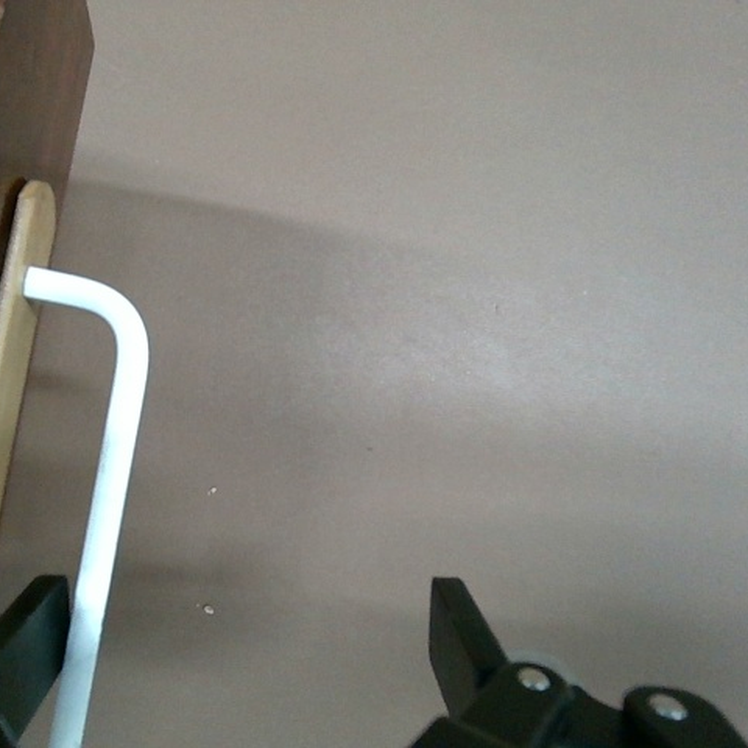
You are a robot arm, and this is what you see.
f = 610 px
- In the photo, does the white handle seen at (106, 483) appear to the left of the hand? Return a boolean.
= True
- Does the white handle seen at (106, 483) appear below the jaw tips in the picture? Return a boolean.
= False
